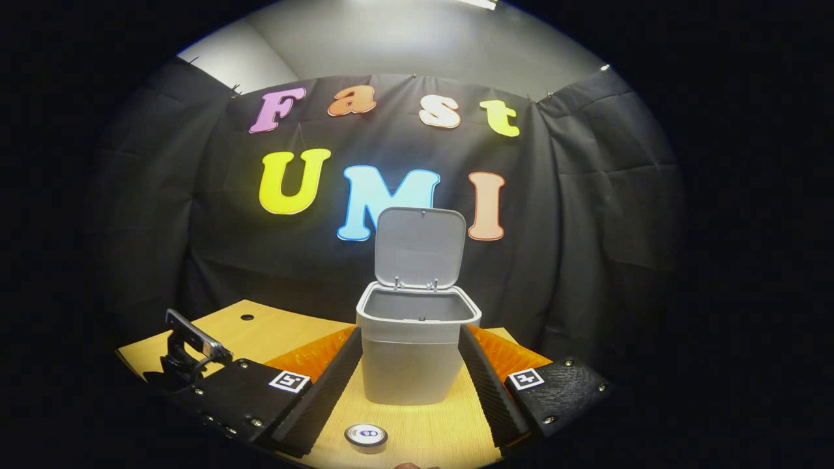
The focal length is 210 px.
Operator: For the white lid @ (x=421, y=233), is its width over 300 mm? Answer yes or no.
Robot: No.
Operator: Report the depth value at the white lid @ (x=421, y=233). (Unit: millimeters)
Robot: 429 mm.
